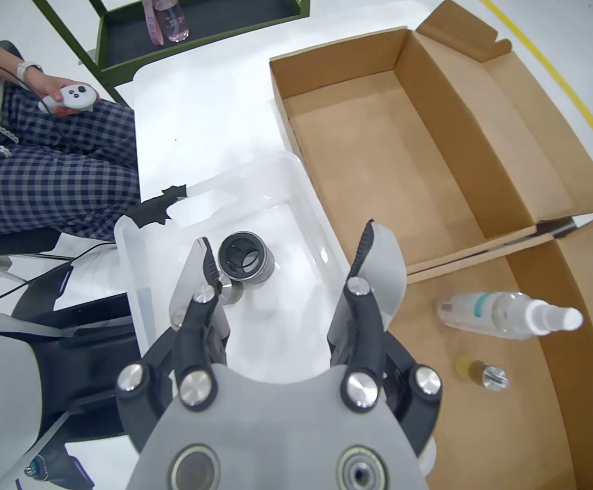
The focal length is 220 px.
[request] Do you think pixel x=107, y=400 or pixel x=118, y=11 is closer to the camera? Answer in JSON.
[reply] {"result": "pixel x=107, y=400"}
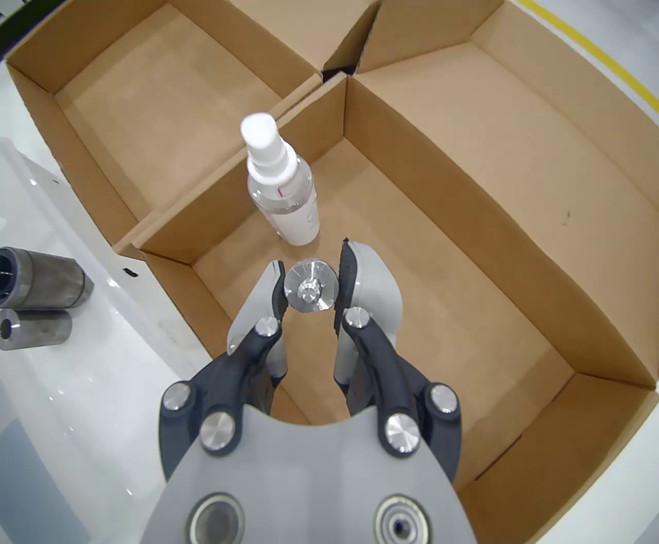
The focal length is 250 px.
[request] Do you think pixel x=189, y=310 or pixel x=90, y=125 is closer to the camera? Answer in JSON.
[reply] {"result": "pixel x=189, y=310"}
